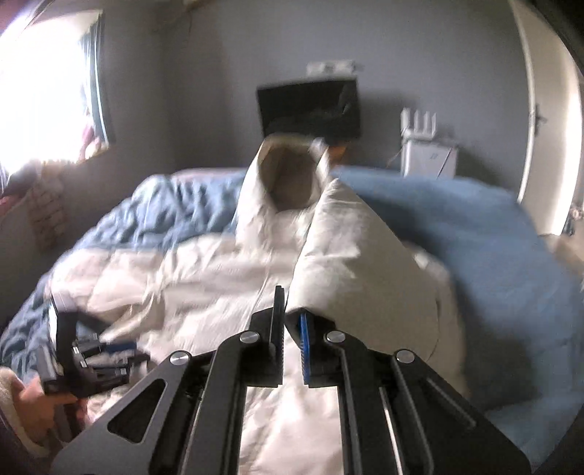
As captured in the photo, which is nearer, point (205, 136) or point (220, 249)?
point (220, 249)

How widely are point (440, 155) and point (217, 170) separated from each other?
5.949 ft

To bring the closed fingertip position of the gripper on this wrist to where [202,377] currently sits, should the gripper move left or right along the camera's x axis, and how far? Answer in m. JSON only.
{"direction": "left", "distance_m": 0.031}

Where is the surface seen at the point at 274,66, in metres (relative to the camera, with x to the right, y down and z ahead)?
(-0.118, -1.287, 1.321)

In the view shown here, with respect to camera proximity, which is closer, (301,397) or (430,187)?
(301,397)

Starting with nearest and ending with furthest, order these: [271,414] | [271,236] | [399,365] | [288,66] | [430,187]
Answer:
[399,365]
[271,414]
[271,236]
[430,187]
[288,66]

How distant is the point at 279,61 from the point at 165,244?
60.92 inches

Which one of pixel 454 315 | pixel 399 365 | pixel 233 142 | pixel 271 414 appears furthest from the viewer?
pixel 233 142

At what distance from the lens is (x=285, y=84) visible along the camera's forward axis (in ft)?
4.07

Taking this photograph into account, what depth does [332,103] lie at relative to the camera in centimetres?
124.0

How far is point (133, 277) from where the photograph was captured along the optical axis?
1.266ft

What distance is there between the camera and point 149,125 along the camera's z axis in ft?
5.04

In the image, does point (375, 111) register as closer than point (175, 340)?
No

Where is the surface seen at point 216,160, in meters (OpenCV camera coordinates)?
(-0.676, -0.711, 1.886)

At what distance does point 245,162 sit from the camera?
1.81 metres

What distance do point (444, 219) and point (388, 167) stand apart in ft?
3.96

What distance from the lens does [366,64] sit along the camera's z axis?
1.12 meters

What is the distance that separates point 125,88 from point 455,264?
7.575ft

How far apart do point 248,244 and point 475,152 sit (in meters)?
1.69

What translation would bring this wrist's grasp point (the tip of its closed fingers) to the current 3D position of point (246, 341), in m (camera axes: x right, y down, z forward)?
(-0.017, 0.001, -0.055)

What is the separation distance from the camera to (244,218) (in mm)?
454

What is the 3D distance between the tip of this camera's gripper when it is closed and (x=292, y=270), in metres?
0.27

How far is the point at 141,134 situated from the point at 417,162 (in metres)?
2.15

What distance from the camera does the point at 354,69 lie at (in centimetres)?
117.5

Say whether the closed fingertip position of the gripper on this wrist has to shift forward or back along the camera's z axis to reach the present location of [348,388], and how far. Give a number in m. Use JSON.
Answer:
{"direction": "back", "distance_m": 0.078}

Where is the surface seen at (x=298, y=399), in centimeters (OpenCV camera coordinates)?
(0.9, 18.3, 20.9)

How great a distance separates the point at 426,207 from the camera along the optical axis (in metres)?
0.46
